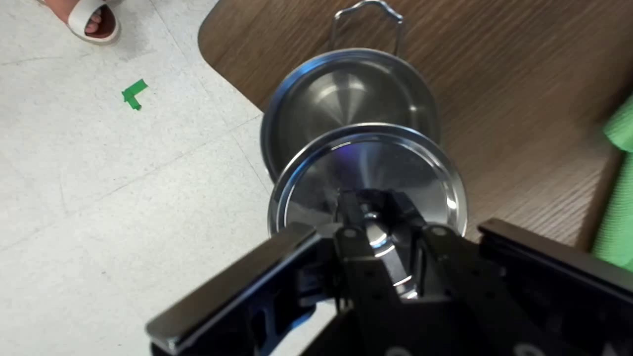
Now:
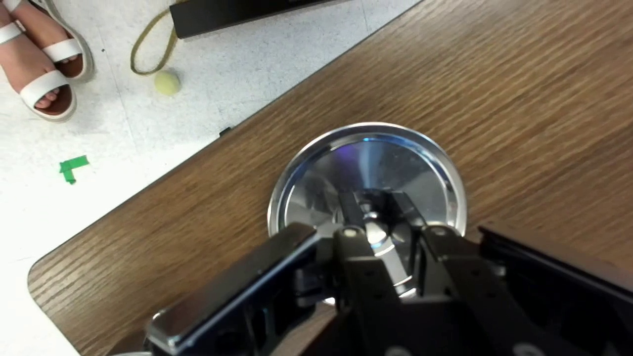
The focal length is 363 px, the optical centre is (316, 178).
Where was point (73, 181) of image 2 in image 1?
[139, 107]
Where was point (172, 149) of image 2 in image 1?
hidden
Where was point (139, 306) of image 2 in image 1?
[306, 48]
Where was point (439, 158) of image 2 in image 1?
moved
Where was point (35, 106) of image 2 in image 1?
[85, 31]
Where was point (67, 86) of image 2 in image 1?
[106, 6]
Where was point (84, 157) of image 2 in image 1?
[141, 81]
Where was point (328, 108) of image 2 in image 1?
out of view
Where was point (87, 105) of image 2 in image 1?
[128, 27]
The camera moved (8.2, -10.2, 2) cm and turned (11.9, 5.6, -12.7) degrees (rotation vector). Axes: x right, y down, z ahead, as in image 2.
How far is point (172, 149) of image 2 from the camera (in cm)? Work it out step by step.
Same point in image 1: hidden, so can't triangulate
Estimated depth ≈ 86.8 cm
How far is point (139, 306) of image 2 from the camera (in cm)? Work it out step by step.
Same point in image 1: (306, 48)
Lens distortion: small
Corrected for the turn = (306, 48) rotated by (-11.9, -5.6, 12.7) degrees = (291, 125)
Parallax in y = 125 − 306 = -181 px
Pixels from centre = 125 − 178 = -53 px
Depth = (focal length × move down − pixels from centre × move ahead) / parallax = (363 × (-10.2) − (-53) × 2) / (-181) = (-3702.6 − (-106)) / (-181) = -3596.6 / (-181) = 19.9 cm
